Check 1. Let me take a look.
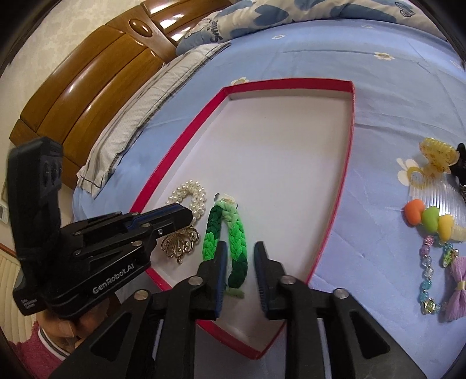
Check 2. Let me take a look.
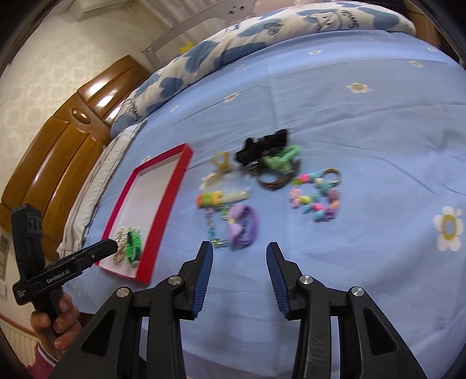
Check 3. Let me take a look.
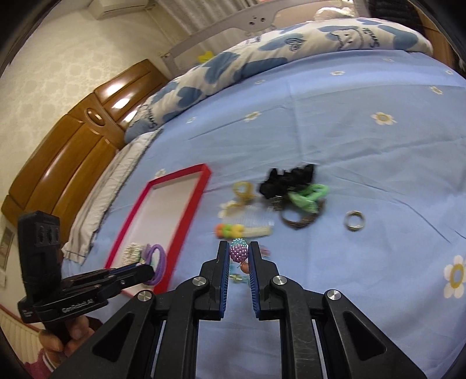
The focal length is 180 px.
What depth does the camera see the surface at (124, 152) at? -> 79.2 cm
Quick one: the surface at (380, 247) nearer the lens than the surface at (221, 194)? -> yes
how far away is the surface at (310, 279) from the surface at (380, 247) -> 8.5 cm
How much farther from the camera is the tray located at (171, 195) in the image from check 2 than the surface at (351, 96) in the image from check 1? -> 13.9 cm
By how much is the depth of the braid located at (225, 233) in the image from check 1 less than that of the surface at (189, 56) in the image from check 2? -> 52.8 cm
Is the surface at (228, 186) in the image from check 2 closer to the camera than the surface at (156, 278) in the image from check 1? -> no
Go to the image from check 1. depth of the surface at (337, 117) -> 16.9 cm
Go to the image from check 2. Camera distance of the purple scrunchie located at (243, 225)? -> 20.0 cm
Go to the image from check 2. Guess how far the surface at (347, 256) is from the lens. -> 13.3 cm
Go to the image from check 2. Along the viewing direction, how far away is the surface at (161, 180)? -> 38.0 cm
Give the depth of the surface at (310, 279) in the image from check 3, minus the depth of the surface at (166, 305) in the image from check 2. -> 10.1 cm
